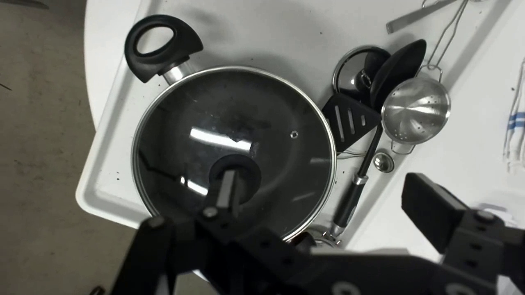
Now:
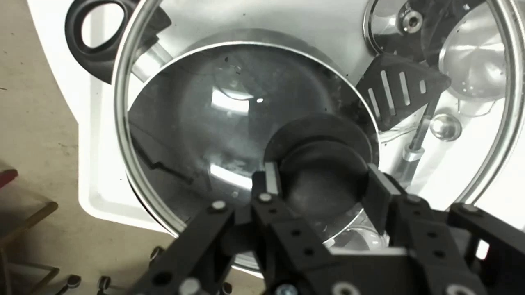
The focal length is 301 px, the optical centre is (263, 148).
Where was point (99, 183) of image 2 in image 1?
[96, 180]
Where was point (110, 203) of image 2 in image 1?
[101, 200]
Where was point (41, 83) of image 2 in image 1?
[14, 98]
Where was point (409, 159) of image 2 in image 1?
[357, 182]
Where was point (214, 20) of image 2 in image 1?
[228, 58]
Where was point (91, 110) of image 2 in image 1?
[110, 112]
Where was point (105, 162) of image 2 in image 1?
[107, 161]
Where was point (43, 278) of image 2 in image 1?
out of view
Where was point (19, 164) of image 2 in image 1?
out of view
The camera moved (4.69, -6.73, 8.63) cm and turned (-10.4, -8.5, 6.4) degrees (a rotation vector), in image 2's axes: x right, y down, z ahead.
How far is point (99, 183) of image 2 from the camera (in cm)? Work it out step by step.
Same point in image 1: (96, 180)
Lens distortion: small
Without the rotation = (96, 180) rotated by (10.4, 8.5, -6.4) degrees = (153, 140)
Disparity in x = 153 - 99 = 54 px
Pixels from centre = 153 - 263 = -110 px
Depth = (focal length * move right - pixels from centre * move ahead) / disparity = (301 * 4.69 - (-110) * 8.63) / 54 = (1411.69 - (-949.3)) / 54 = 2360.99 / 54 = 43.7 cm
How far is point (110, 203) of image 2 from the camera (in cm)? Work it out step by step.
Same point in image 1: (101, 200)
Lens distortion: small
Without the rotation = (101, 200) rotated by (10.4, 8.5, -6.4) degrees = (160, 157)
Disparity in x = 160 - 110 = 50 px
Pixels from centre = 160 - 263 = -103 px
Depth = (focal length * move right - pixels from centre * move ahead) / disparity = (301 * 4.69 - (-103) * 8.63) / 50 = (1411.69 - (-888.89)) / 50 = 2300.58 / 50 = 46.0 cm
